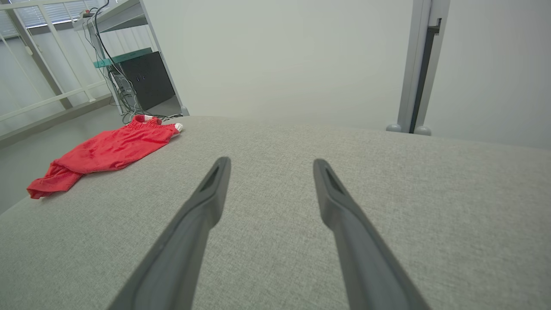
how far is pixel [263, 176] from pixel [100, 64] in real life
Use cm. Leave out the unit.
203.1
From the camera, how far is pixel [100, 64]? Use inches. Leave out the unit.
63.3
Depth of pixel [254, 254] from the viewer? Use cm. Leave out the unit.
18.9
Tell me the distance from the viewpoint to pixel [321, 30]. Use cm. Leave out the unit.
56.6
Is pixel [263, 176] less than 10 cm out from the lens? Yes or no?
no
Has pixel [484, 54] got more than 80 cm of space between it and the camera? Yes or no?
no
